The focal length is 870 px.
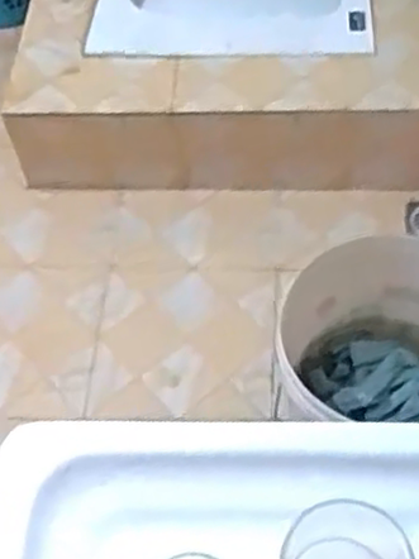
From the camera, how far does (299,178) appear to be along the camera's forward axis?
5.383ft

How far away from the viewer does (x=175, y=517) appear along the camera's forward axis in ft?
1.635

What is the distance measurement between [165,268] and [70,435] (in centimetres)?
111.9

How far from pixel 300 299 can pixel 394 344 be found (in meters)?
0.192

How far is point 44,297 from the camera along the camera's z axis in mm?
1580

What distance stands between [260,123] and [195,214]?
0.228 metres

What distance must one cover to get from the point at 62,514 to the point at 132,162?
1.237m

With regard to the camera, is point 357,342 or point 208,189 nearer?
point 357,342

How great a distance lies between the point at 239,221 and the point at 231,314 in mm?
188

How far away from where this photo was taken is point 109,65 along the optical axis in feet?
5.340

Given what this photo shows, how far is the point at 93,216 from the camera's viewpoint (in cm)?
171.3

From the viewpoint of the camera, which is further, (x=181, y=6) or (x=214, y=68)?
(x=181, y=6)

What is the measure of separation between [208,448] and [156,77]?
1208 millimetres

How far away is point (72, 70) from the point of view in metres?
1.591

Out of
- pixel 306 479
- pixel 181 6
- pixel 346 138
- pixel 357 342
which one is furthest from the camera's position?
pixel 181 6

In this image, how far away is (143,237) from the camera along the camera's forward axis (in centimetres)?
166.4

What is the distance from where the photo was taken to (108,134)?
1.619 m

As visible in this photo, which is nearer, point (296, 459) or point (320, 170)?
point (296, 459)

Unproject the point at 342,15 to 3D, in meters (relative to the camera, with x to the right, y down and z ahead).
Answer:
(0.251, -0.498, 1.642)

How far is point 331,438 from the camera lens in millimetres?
499

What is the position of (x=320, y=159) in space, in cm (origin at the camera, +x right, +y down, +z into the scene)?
(20.5, -22.0, 159.7)

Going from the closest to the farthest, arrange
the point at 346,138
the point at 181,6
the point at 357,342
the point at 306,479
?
the point at 306,479, the point at 357,342, the point at 346,138, the point at 181,6

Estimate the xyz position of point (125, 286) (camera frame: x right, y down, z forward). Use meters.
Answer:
(-0.147, 0.013, 1.544)
